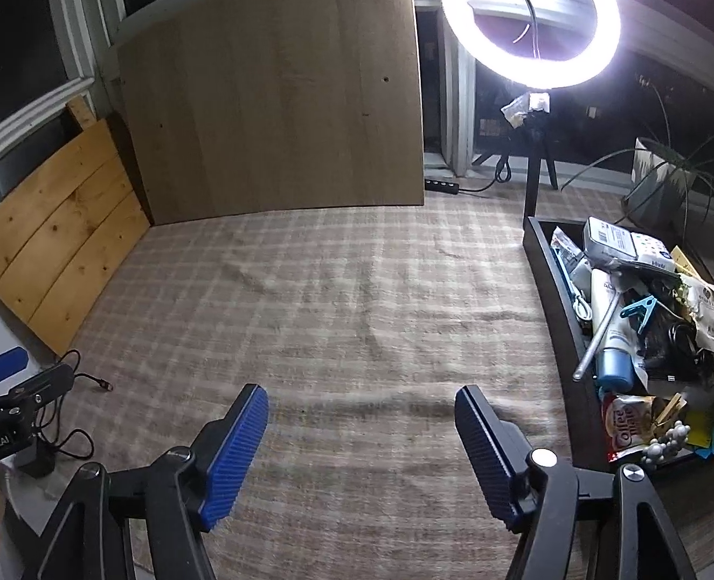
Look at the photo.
black tray (x, y):
<555, 273>
the teal clip z distance from camera:
23.6 centimetres
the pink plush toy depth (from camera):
no pink plush toy in view
